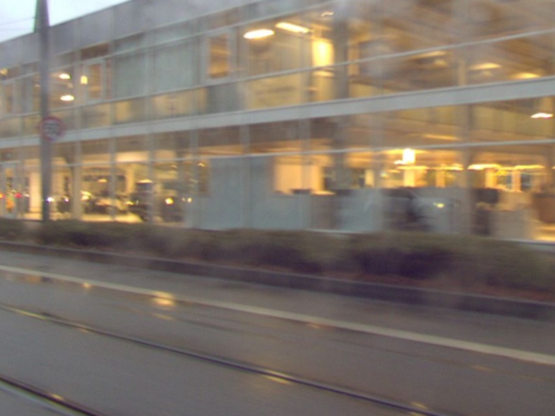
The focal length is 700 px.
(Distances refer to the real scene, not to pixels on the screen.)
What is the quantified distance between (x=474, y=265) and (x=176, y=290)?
4379 millimetres

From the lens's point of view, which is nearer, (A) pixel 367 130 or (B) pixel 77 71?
(A) pixel 367 130

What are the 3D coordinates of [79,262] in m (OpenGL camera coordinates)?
(-3.99, -1.05, -14.53)

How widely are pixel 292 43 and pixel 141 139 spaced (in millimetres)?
5961

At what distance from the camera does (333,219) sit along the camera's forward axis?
16.7m

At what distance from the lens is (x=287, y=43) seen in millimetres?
19509

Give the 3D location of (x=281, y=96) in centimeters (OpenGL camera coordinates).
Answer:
(13, 271, -1737)

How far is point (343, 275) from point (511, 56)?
56.4ft

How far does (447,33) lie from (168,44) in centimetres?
858

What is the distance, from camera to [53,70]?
28125 mm

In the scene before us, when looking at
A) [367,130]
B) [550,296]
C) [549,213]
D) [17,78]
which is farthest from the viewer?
[17,78]

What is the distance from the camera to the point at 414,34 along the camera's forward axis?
2005 cm

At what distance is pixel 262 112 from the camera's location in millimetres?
18001

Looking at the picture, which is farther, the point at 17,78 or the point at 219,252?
the point at 17,78

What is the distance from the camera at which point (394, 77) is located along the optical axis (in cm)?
2876

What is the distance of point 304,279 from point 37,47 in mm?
20067

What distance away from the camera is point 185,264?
12.5 meters

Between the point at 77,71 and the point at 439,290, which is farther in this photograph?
the point at 77,71

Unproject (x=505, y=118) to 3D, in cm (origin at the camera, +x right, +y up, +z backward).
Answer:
(442, 169, -1313)

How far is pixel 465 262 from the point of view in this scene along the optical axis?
8670 mm

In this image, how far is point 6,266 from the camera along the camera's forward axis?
14276mm

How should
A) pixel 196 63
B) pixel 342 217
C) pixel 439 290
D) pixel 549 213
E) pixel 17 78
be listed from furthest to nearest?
pixel 17 78 > pixel 549 213 > pixel 196 63 > pixel 342 217 > pixel 439 290

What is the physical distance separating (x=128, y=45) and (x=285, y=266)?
14.0 m
